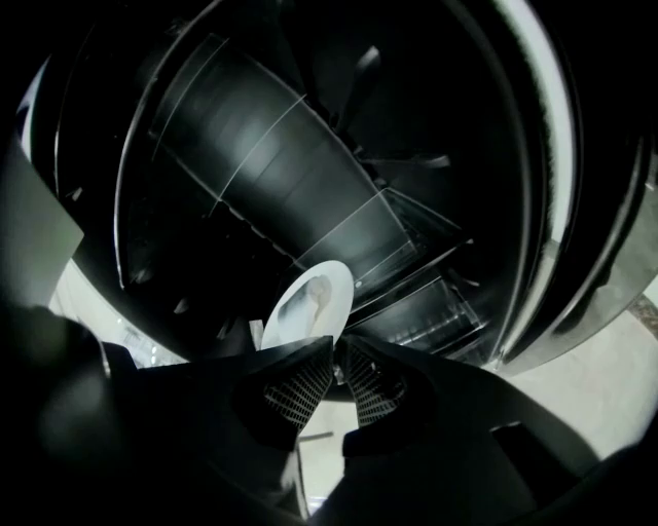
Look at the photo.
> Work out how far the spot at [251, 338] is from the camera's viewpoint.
about 210 millimeters
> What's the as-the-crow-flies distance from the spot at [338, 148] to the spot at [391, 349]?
about 329 millimeters
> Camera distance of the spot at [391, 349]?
about 80 millimeters
